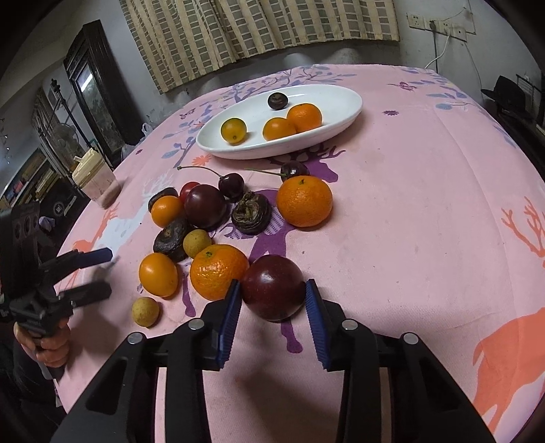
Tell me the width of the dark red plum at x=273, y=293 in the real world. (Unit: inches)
Approximately 1.5 inches.
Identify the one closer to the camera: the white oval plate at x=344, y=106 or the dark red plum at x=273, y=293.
The dark red plum is in front.
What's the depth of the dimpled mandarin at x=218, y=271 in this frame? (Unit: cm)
About 12.8 centimetres.
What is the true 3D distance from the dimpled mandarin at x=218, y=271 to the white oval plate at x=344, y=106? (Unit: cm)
About 29.4 centimetres, straight-line.
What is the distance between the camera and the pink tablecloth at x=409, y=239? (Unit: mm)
Close to 128 millimetres.
